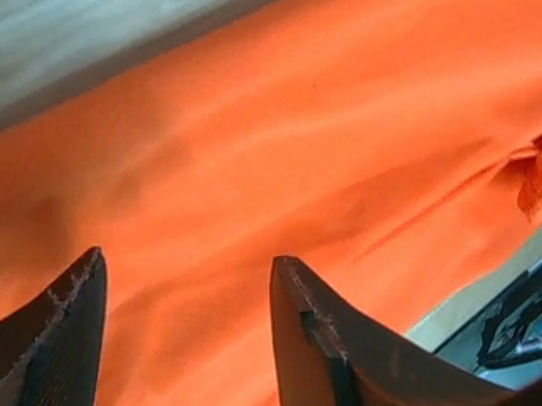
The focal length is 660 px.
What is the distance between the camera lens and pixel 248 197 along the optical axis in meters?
0.189

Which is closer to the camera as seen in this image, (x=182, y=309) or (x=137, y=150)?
(x=137, y=150)

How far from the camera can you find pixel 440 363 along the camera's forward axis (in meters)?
0.089

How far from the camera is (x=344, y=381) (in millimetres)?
81

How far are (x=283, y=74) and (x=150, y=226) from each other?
0.167 feet

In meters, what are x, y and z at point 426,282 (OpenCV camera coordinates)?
(0.074, 0.038, 0.327)

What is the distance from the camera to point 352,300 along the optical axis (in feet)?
0.920

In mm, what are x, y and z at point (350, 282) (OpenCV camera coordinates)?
(31, 31, 267)

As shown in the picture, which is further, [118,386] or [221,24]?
[118,386]

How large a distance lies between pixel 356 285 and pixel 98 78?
16.7cm

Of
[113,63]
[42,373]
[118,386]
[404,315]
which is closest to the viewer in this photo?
[42,373]

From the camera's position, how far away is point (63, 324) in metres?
0.098

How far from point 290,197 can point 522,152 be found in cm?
13.5

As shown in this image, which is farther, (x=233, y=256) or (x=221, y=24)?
(x=233, y=256)

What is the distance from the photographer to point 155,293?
18.6 cm

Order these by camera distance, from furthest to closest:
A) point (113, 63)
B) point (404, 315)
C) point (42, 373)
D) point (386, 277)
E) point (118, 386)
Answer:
point (404, 315) → point (386, 277) → point (118, 386) → point (113, 63) → point (42, 373)

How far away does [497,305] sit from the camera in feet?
1.535

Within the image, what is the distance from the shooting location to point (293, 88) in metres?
0.172

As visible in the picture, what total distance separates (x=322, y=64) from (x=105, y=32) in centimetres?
6.5

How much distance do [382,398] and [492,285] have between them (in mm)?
396

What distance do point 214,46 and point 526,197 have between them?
214mm

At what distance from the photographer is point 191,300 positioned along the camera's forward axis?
198 millimetres

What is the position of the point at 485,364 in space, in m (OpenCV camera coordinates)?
(0.155, 0.118, 0.502)
